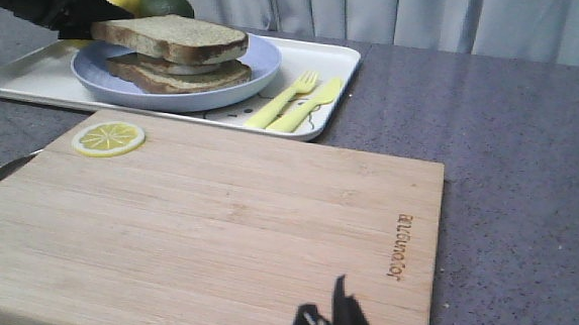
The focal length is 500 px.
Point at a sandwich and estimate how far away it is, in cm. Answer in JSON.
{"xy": [183, 55], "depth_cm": 49.8}
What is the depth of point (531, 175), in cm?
45.3
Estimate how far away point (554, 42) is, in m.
0.69
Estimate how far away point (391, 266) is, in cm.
31.9
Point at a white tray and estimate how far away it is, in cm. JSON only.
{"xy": [38, 77], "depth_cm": 57.7}
